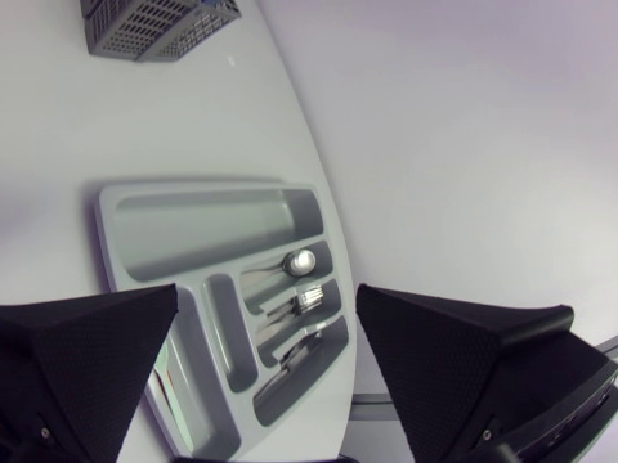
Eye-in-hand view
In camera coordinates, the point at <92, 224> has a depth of 0.196 m.
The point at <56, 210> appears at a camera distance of 0.167 m.
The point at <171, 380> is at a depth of 0.227 m.
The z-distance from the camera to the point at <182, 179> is 0.303 m.
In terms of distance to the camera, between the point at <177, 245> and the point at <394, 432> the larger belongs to the point at <394, 432>.
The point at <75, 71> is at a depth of 0.186 m.
